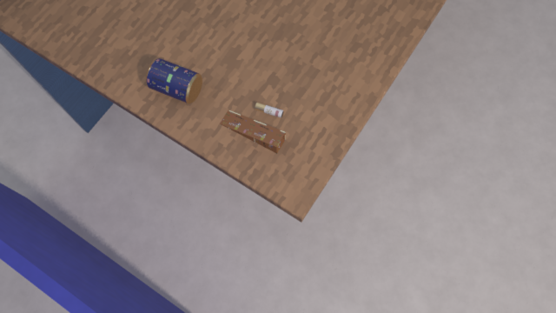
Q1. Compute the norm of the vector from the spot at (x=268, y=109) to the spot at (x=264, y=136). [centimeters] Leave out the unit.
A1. 7.6

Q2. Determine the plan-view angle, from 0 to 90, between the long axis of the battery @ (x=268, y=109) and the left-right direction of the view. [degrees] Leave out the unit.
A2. 20

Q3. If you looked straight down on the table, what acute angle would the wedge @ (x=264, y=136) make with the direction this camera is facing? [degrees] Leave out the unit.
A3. 57

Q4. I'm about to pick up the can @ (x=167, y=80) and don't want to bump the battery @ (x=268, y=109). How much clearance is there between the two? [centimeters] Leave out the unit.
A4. 13.7

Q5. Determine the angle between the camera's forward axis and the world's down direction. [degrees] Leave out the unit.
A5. 21

